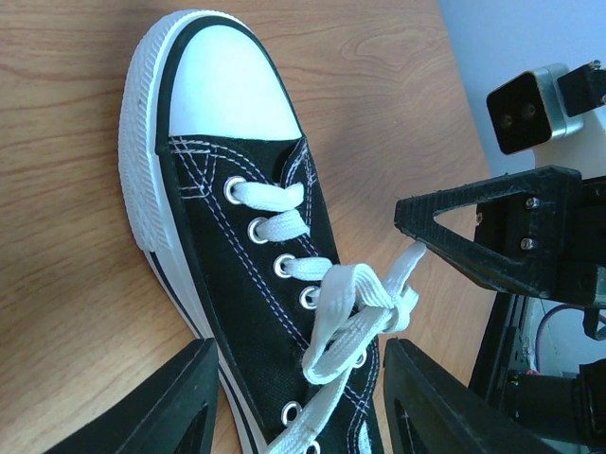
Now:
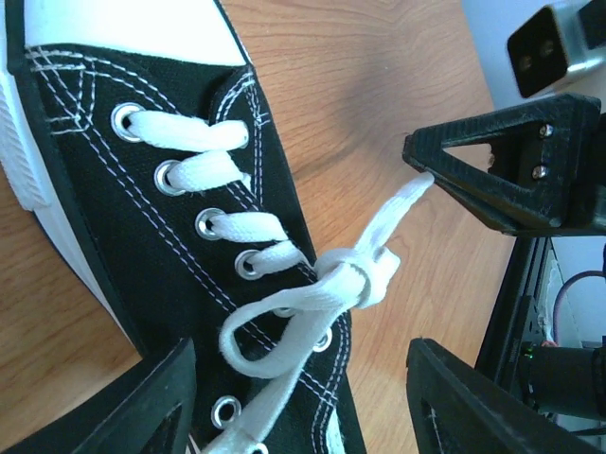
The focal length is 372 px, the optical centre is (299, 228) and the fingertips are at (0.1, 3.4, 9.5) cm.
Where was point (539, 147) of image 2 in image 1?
[526, 218]
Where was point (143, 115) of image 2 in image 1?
[245, 185]
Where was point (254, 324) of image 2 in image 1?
[311, 344]
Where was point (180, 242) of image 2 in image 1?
[261, 279]
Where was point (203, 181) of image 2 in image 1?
[283, 234]
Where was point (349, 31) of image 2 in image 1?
[366, 92]
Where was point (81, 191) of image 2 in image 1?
[199, 240]
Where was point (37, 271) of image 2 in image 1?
[145, 298]
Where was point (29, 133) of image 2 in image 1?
[165, 197]
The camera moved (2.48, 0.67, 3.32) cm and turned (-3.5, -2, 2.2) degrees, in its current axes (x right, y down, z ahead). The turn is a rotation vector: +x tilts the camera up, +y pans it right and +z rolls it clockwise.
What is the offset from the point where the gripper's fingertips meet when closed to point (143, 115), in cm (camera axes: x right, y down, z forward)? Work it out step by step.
In image 1: (245, 185)
Lens distortion: small
With the camera's turn undone = (245, 185) rotated by (3.5, 2, -2.2) degrees = (256, 164)
Parallax in x = 256 - 143 = 113 px
Pixels from centre = 256 - 299 = -43 px
Depth = (focal length * move right - pixels from centre * move ahead) / parallax = (372 * 2.48 - (-43) * 3.32) / 113 = (922.56 - (-142.76)) / 113 = 1065.32 / 113 = 9.4 cm
Right of the camera = (x - centre x) * depth / focal length = (143 - 299) * 9.4 / 372 = -3.9 cm
Down from the camera = (y - centre y) * depth / focal length = (115 - 228) * 9.4 / 372 = -2.9 cm
From the fingertips = (right, down, depth) - fingertips = (-3.9, -2.9, 9.4) - (0.1, 3.4, 9.5) = (-4.0, -6.3, -0.1) cm
Is that point where the fingertips would close? no
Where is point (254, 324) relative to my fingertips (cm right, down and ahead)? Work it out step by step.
In image 1: (311, 344)
Lens distortion: small
With the camera's turn undone = (311, 344) rotated by (3.5, 2, -2.2) degrees = (328, 319)
Parallax in x = 328 - 254 = 74 px
Pixels from centre = 328 - 299 = 29 px
Depth = (focal length * move right - pixels from centre * move ahead) / parallax = (372 * 2.48 - 29 * 3.32) / 74 = (922.56 - 96.28) / 74 = 826.28 / 74 = 11.2 cm
Right of the camera = (x - centre x) * depth / focal length = (254 - 299) * 11.2 / 372 = -1.4 cm
Down from the camera = (y - centre y) * depth / focal length = (324 - 228) * 11.2 / 372 = 2.9 cm
From the fingertips = (right, down, depth) - fingertips = (-1.4, 2.9, 11.2) - (0.1, 3.4, 9.5) = (-1.5, -0.5, 1.7) cm
Is that point where the fingertips would close? no
